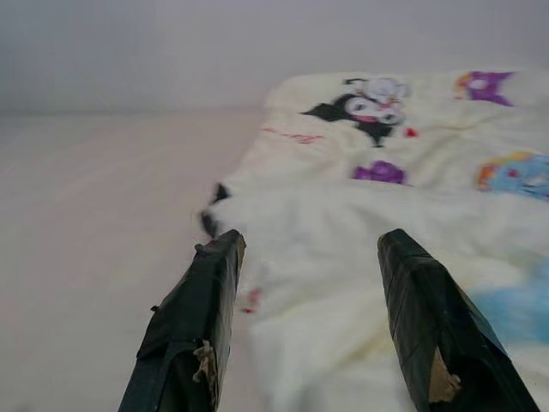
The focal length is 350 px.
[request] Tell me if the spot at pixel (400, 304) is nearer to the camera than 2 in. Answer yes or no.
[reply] no
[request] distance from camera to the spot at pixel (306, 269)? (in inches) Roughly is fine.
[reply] 11 in
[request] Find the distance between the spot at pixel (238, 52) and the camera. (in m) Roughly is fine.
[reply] 0.86 m
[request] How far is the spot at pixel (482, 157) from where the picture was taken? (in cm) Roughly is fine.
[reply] 49 cm
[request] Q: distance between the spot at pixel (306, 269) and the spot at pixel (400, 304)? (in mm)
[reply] 198 mm
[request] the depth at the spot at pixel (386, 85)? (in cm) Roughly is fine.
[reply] 71 cm
